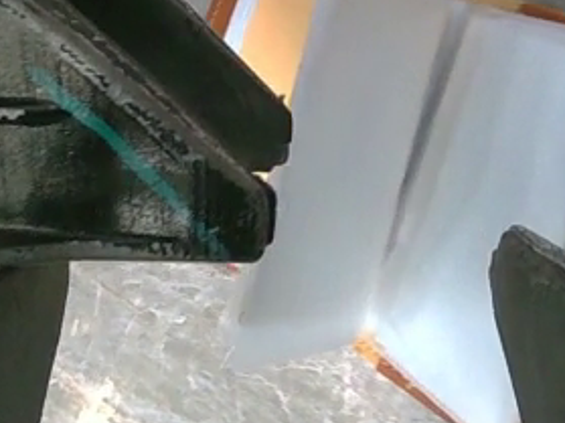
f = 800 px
Quick one: the point at (519, 21) nearer the lens than the point at (45, 268)?
a) No
b) Yes
a

Quick one: the point at (165, 258) nearer the lens than the point at (132, 391)?
a) Yes
b) No
a

Quick one: the point at (493, 15) nearer the lens than the point at (49, 51)?
a) Yes
b) No
b

Depth estimate for the point at (462, 298), please.
a) 0.40 meters
b) 0.86 meters
c) 1.83 meters
d) 0.19 meters
d

